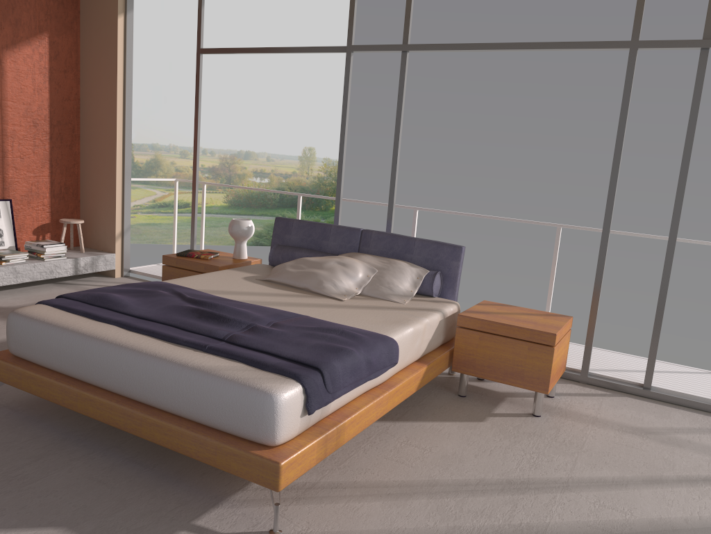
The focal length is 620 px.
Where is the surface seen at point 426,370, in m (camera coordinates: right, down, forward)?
(0.43, 0.62, 3.73)

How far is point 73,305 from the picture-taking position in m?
3.42

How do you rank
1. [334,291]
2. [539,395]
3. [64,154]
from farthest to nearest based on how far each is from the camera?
[64,154], [334,291], [539,395]

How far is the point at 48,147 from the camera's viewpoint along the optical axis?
645 centimetres

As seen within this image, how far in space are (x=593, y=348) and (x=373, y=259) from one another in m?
2.14

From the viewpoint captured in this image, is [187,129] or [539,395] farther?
[187,129]

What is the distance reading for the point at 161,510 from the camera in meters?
2.57

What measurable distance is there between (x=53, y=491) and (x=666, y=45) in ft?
14.3

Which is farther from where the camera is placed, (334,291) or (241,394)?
(334,291)

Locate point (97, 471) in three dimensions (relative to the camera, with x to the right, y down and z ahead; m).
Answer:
(-1.19, 0.94, 2.83)

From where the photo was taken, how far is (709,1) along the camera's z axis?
3927 millimetres

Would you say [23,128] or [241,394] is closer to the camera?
[241,394]

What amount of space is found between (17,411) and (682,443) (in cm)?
381

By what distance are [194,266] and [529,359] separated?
2770mm

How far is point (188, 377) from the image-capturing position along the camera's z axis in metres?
2.67

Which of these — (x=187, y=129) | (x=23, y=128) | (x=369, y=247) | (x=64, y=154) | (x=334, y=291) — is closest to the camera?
(x=334, y=291)

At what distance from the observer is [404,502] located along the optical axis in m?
2.79

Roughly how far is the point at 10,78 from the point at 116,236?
182 cm

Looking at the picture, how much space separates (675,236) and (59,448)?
396cm

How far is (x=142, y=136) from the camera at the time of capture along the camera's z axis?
22.3 meters

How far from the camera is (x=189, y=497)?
2.69 metres

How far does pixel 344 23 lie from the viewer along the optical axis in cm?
2416

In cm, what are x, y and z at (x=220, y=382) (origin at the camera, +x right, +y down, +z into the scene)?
(-57, 49, 260)
